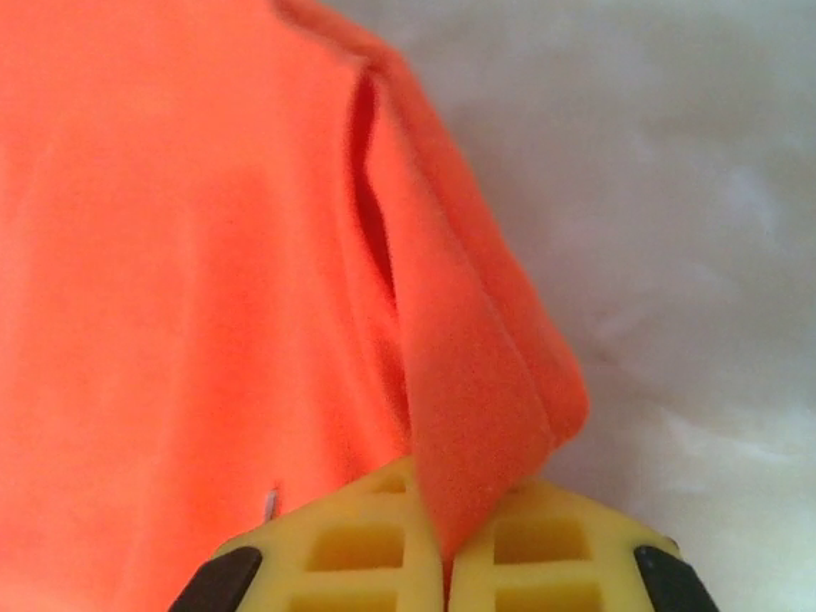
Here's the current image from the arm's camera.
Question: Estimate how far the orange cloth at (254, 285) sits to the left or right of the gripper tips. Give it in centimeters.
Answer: left 5.8

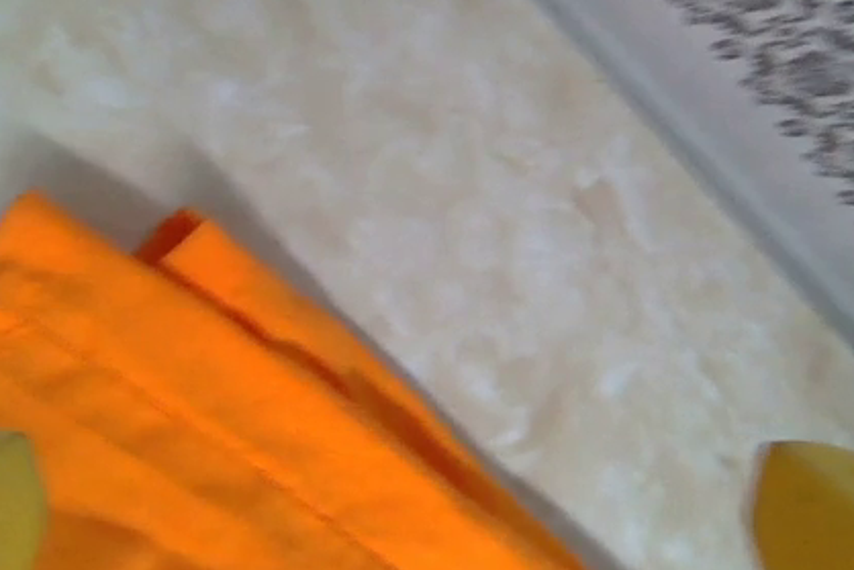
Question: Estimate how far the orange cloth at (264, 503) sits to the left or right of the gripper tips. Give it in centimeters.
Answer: left 4.1

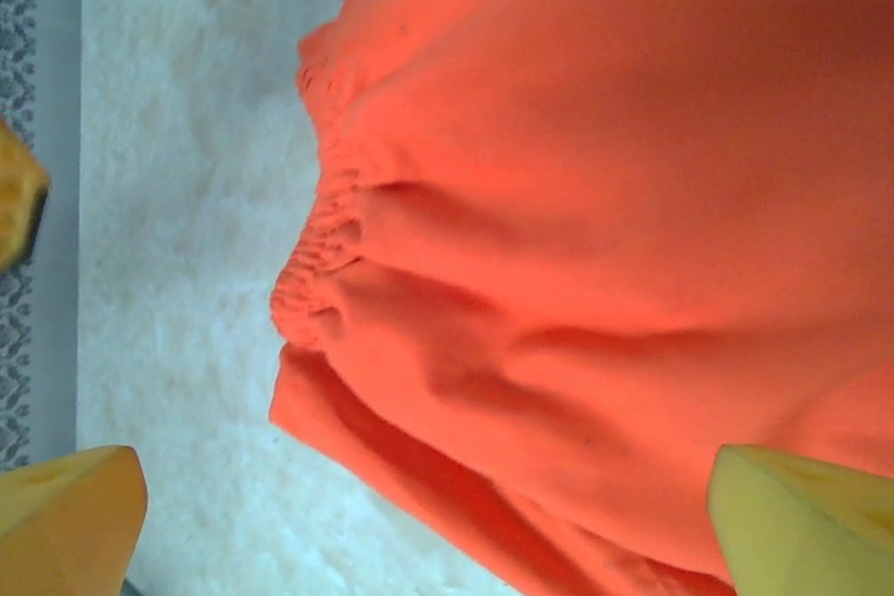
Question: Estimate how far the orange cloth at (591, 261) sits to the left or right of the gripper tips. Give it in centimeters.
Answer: right 4.9

